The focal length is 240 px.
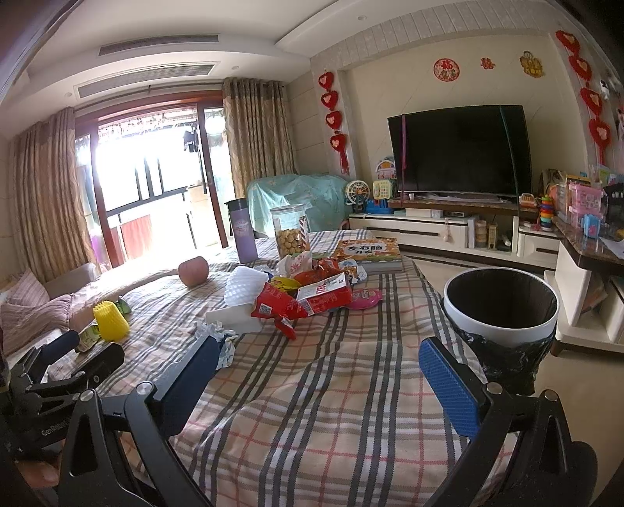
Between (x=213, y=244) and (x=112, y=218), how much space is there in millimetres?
1804

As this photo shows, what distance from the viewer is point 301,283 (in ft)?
1.410

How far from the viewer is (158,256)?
10.210 ft

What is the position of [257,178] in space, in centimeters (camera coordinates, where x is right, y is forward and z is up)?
(-70.4, 269.1, 106.8)

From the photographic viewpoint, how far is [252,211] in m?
2.576

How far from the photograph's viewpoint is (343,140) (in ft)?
7.536

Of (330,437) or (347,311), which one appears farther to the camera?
(347,311)

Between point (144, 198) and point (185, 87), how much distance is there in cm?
189.5

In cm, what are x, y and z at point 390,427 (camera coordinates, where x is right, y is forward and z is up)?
(6.8, 17.8, -14.7)

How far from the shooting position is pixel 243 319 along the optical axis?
0.352 metres

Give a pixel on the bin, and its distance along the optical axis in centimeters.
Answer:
(501, 308), 35.4 centimeters

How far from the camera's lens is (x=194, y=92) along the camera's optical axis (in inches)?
76.27

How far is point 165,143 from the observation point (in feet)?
9.342

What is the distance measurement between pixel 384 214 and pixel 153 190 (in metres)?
3.402

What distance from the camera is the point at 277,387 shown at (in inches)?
9.71

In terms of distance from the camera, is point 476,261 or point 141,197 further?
point 141,197

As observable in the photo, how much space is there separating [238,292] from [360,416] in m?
0.253

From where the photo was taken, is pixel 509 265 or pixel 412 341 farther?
pixel 509 265
